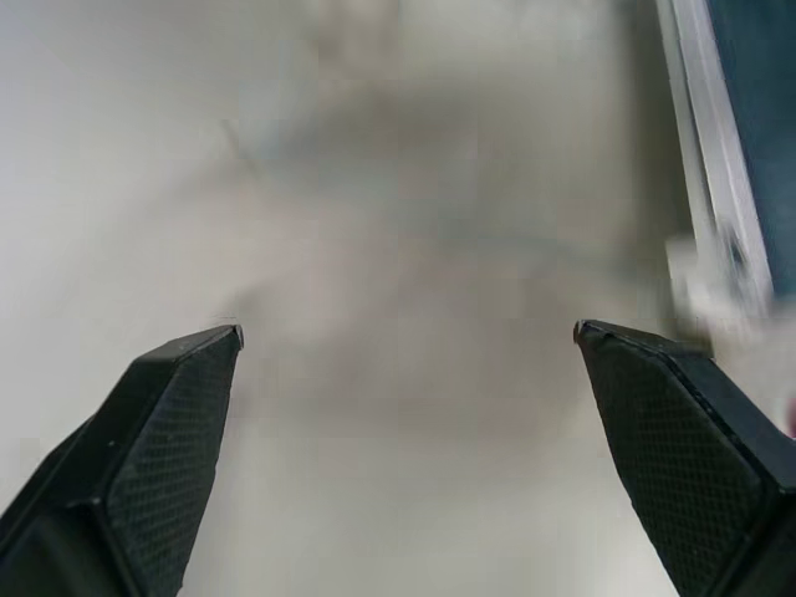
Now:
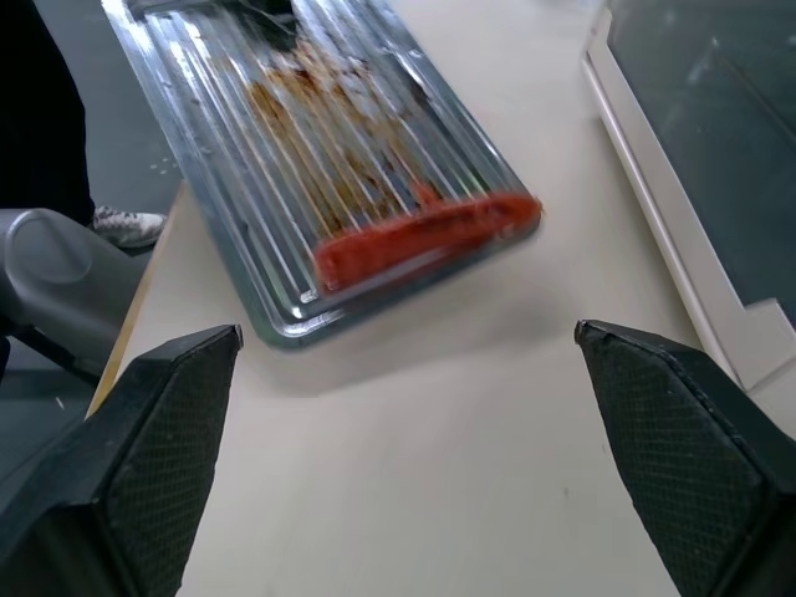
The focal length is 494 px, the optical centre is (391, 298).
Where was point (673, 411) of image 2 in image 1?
on the gripper
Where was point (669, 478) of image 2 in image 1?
on the gripper
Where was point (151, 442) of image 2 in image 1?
on the gripper
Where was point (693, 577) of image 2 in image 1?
on the gripper
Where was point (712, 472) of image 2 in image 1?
on the gripper
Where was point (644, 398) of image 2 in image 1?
on the gripper
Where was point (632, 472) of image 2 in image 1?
on the gripper
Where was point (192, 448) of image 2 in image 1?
on the gripper
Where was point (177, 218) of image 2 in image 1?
out of view
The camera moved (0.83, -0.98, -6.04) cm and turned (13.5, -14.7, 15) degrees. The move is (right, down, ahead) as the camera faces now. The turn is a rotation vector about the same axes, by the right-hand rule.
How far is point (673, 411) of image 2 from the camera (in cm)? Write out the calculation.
Match in image 1: it moves with the camera, so can't triangulate
Depth by eye ≈ 7.0 cm
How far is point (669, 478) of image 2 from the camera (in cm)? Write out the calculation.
Match in image 1: it moves with the camera, so can't triangulate
Depth by eye ≈ 7.1 cm
